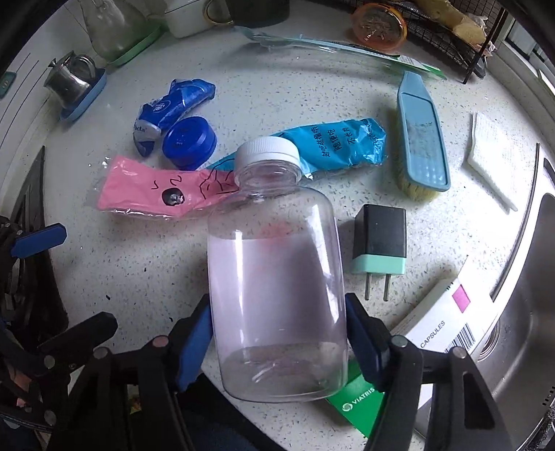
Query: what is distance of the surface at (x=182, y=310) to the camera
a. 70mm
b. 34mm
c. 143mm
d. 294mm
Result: c
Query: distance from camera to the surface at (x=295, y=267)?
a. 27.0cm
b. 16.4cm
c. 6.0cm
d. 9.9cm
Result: d
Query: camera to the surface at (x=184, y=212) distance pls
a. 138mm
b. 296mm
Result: a
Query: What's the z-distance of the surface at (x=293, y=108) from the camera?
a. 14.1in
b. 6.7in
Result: b
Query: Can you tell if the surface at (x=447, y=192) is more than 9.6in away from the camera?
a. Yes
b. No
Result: b
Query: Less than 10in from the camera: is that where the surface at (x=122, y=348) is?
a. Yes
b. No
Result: a
